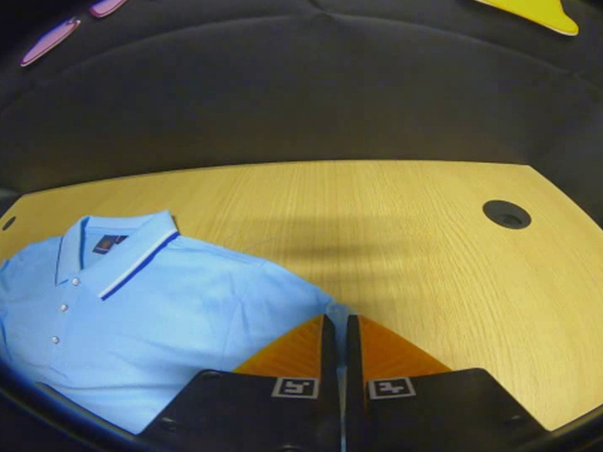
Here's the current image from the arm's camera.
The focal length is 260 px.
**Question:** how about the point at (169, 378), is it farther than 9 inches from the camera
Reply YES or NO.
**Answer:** NO

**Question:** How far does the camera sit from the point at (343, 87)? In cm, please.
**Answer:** 24.6 centimeters

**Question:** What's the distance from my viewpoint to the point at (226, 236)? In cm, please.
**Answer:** 23.9 centimeters

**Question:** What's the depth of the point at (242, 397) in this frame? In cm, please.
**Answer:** 6.1 centimeters

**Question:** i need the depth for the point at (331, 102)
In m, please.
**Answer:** 0.265 meters

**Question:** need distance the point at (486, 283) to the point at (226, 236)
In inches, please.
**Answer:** 9.3 inches

